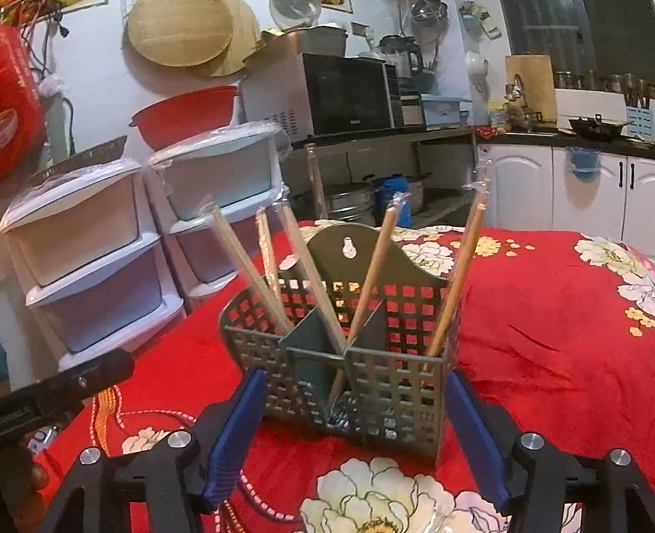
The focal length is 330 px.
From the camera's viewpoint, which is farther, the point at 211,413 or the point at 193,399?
the point at 193,399

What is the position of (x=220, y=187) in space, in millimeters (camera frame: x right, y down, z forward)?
(-249, -183, 722)

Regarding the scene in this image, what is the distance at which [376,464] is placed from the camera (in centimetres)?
20.6

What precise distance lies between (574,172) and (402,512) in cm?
164.1

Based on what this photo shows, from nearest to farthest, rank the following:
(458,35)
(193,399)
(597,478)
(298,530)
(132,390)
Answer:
(597,478) < (298,530) < (193,399) < (132,390) < (458,35)

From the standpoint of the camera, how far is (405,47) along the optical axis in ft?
3.58

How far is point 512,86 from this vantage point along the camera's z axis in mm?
1445

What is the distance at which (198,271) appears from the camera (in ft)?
2.44

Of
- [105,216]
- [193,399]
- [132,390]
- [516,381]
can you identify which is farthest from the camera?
[105,216]

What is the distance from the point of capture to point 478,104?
176.0 centimetres

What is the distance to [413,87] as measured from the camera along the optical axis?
115.5 cm

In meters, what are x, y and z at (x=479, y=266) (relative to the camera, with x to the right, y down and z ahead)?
(0.224, -0.003, 0.451)

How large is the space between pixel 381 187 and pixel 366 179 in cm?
34.3

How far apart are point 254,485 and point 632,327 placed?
1.381ft

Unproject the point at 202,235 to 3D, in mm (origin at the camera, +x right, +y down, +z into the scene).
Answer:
(-286, -75, 716)

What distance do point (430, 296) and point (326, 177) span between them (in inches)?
47.76

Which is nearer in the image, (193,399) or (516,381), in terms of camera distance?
(516,381)

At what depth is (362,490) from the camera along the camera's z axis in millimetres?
191

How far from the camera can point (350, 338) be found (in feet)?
0.67

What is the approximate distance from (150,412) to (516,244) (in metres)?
0.59

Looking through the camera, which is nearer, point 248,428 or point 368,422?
point 248,428

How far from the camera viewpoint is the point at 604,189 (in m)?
1.13

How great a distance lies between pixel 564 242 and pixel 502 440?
0.55 m
